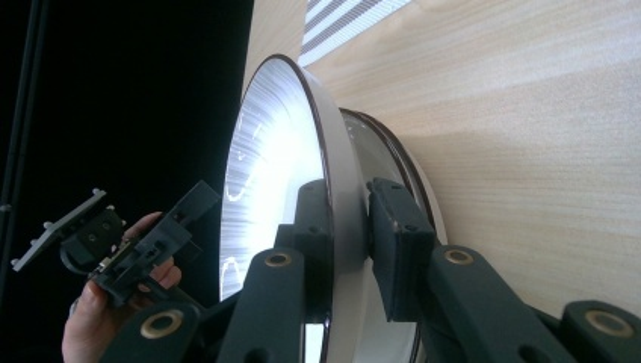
### I want to know how far the plate beneath @ (393, 162) is from the camera. Answer in a sentence.
The plate beneath @ (393, 162) sits 13.3 centimetres from the camera.

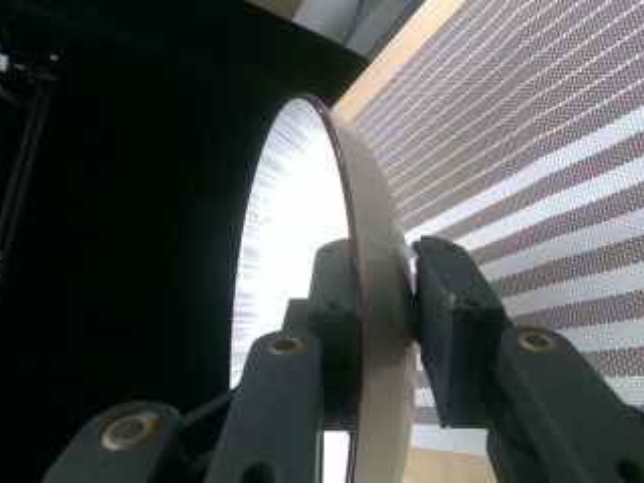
### I want to know how far the striped mat @ (604, 190) is from the camera. Answer in a sentence.
The striped mat @ (604, 190) sits 19.6 centimetres from the camera.

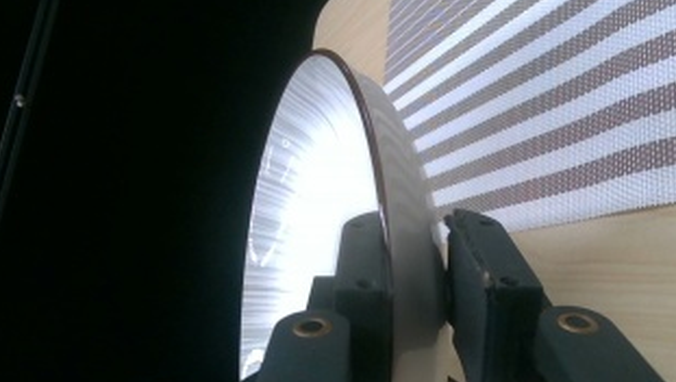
### I want to know how far the striped placemat @ (622, 94) is from the camera. Answer in a sentence.
The striped placemat @ (622, 94) sits 19.7 centimetres from the camera.

